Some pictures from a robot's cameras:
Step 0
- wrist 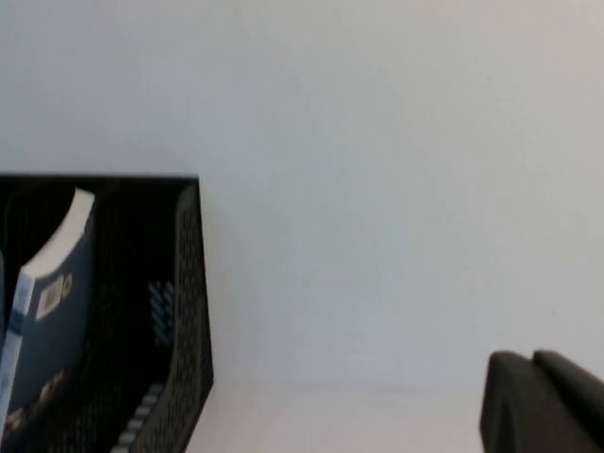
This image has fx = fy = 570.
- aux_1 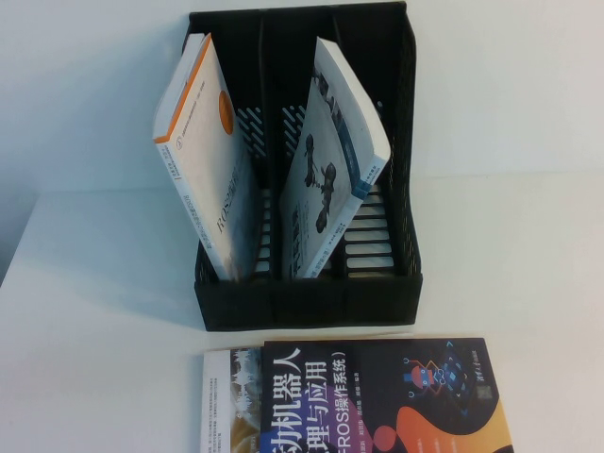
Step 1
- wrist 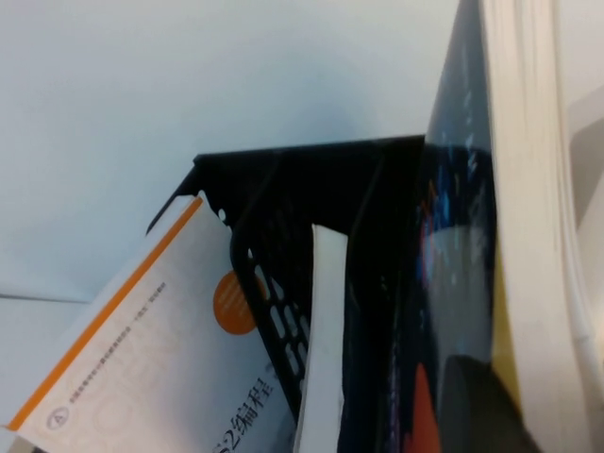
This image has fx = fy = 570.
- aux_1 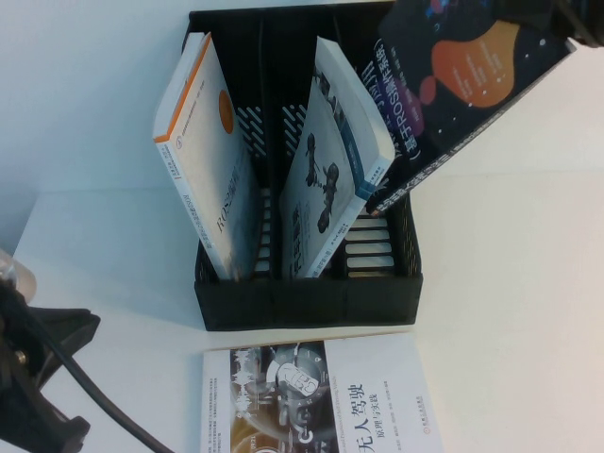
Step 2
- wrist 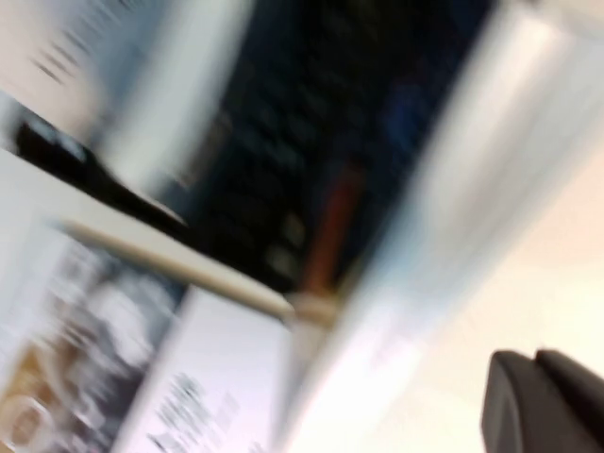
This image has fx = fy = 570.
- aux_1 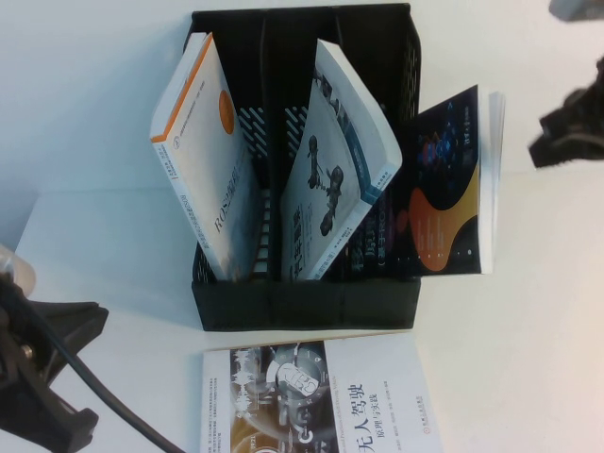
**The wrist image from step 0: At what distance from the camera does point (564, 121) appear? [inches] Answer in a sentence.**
The depth is 21.9 inches.

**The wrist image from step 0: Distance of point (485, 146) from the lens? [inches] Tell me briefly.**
Somewhere near 22.5 inches.

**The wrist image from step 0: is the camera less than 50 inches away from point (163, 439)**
yep

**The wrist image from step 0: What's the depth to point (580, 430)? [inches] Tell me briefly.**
3.4 inches or so.

